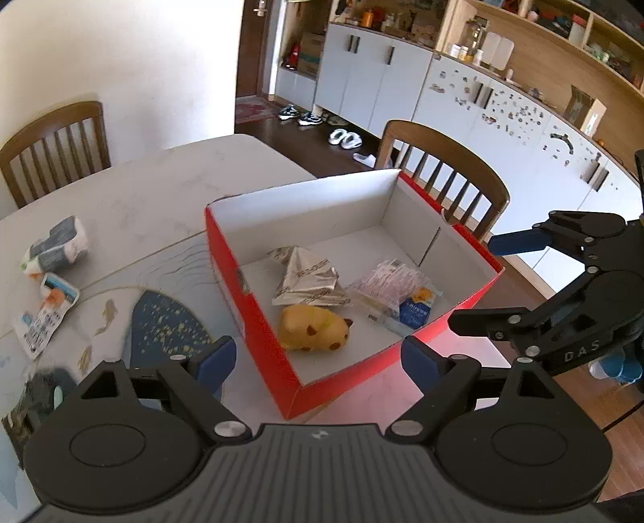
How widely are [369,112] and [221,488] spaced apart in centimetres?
238.8

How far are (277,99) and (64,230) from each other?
9.682 feet

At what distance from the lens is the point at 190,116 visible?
1.10 m

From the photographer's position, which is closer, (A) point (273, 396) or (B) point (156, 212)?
(A) point (273, 396)

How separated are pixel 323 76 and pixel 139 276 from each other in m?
2.47

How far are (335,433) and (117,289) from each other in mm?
375

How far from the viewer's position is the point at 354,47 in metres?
1.84

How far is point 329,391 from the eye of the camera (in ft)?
0.82

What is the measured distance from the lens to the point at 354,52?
185.9 cm

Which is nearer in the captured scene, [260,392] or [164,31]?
[260,392]

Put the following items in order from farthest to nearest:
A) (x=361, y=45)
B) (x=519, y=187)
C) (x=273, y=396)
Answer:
(x=361, y=45) → (x=519, y=187) → (x=273, y=396)

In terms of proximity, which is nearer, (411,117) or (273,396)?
(273,396)

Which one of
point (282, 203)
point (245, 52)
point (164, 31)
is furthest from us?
point (245, 52)

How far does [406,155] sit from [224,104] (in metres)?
0.84

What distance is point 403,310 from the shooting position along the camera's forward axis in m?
0.36

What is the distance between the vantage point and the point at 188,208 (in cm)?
44.4

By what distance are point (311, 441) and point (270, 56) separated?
10.653 feet

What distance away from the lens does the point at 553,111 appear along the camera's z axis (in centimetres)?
109.9

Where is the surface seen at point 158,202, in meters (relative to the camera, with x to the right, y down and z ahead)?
(-0.268, -0.107, 0.441)

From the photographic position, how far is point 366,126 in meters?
2.15

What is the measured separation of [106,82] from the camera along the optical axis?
2.448 ft

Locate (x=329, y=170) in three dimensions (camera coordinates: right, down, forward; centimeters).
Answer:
(6.0, -66.7, 202.4)

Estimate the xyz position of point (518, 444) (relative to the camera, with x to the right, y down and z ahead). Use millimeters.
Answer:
(43, 38, 46)
